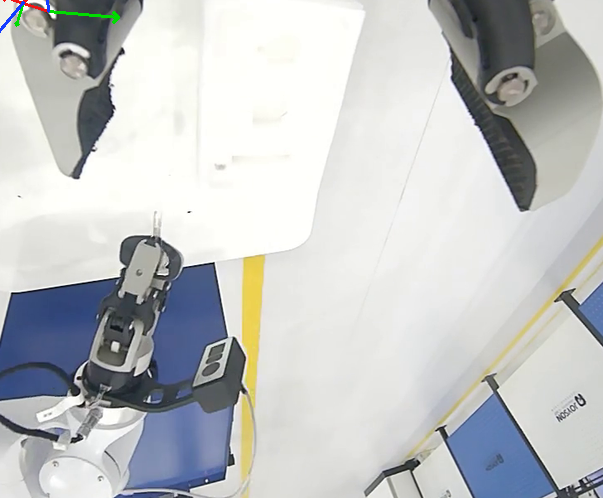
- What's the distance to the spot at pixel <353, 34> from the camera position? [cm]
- 48 centimeters
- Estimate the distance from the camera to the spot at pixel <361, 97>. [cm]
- 134 centimeters
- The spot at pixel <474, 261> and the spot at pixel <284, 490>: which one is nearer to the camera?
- the spot at pixel <474, 261>
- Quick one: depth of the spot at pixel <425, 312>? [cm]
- 270 centimeters
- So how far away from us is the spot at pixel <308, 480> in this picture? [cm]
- 515 centimeters
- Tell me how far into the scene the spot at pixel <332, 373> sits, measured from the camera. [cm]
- 300 centimeters
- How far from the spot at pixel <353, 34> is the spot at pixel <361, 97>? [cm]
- 91 centimeters
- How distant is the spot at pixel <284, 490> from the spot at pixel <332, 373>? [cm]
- 305 centimeters
